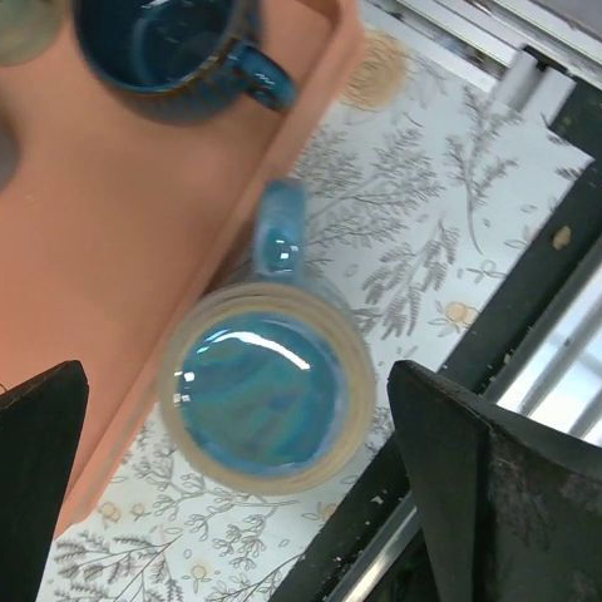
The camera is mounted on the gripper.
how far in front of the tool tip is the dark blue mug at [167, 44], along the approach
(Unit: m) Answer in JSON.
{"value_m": 0.210}
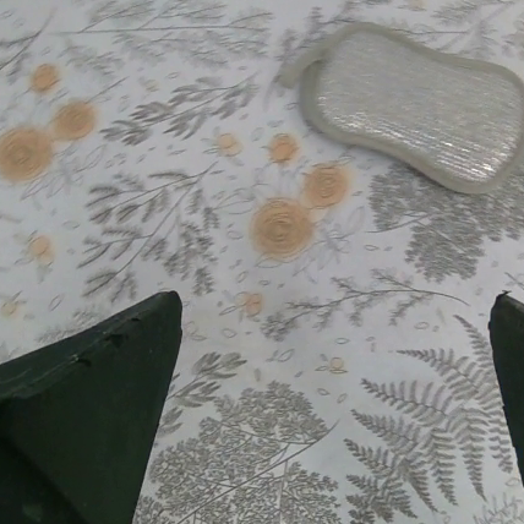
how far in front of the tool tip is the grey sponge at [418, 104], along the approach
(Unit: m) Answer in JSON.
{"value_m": 0.208}
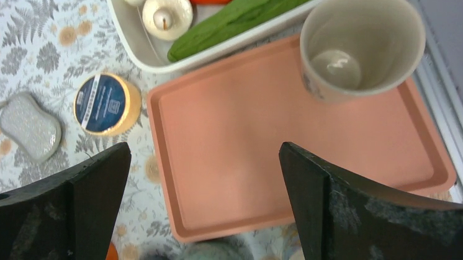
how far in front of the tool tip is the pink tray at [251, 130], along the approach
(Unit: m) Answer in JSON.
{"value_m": 0.143}
